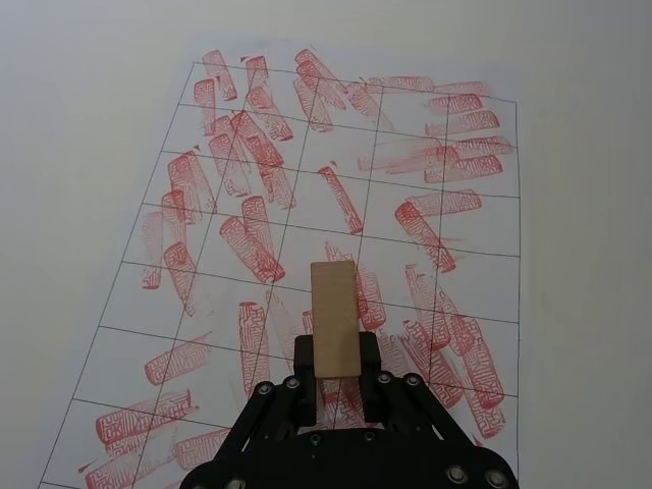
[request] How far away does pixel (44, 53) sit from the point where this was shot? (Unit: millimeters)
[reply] 244 mm.
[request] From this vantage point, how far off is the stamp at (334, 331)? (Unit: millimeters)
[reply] 159 mm.
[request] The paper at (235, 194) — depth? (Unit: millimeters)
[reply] 208 mm.
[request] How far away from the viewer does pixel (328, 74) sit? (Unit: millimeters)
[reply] 235 mm.
